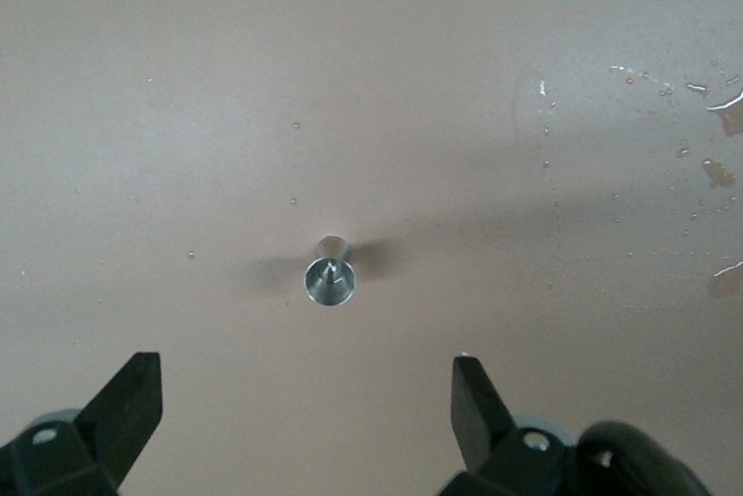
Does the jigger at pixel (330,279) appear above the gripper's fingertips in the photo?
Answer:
Yes.
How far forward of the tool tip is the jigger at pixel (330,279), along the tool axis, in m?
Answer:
Around 0.310 metres to go.
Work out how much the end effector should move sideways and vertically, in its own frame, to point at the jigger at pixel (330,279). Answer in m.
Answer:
Shift 0.002 metres to the right and 0.046 metres down.
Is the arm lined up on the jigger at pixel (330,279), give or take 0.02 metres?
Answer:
No
